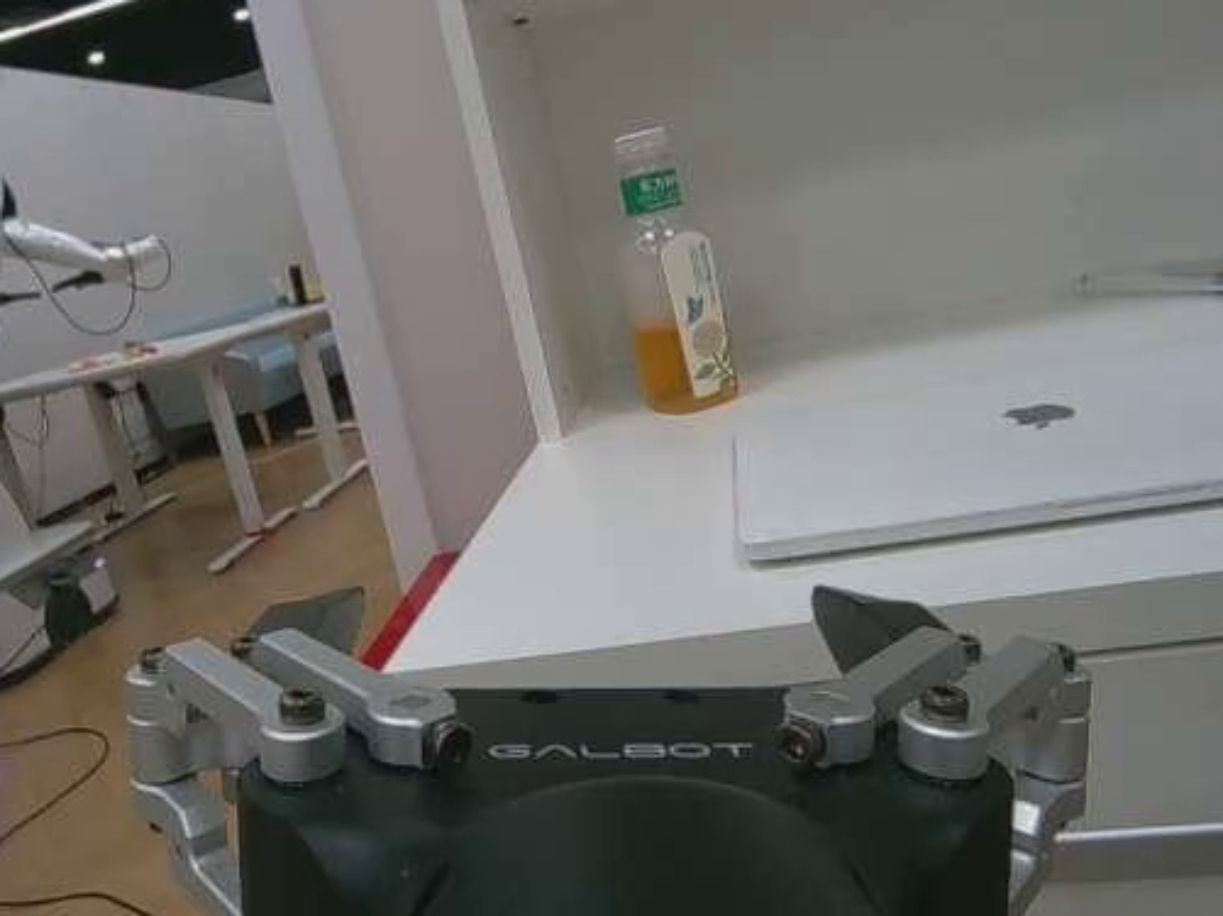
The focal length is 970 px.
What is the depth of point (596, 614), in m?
0.391
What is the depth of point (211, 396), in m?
3.116
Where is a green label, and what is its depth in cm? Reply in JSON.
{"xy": [652, 189], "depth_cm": 66.3}
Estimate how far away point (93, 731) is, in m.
2.084
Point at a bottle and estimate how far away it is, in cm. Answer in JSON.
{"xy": [674, 308], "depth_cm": 66.3}
